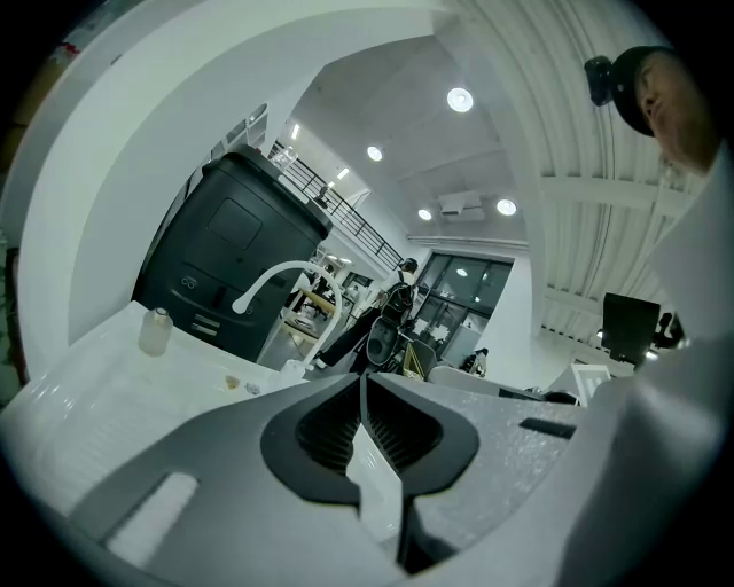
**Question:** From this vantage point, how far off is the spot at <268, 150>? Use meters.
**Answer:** 2.208 meters

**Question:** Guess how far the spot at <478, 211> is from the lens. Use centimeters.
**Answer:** 433.0 centimeters

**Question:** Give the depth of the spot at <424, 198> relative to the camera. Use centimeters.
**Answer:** 524.3 centimeters

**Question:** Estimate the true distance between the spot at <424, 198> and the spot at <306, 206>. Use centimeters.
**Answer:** 588.9 centimeters

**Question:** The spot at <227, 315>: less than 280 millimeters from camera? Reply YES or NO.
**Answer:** NO

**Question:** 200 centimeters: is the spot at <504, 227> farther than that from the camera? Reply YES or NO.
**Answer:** YES

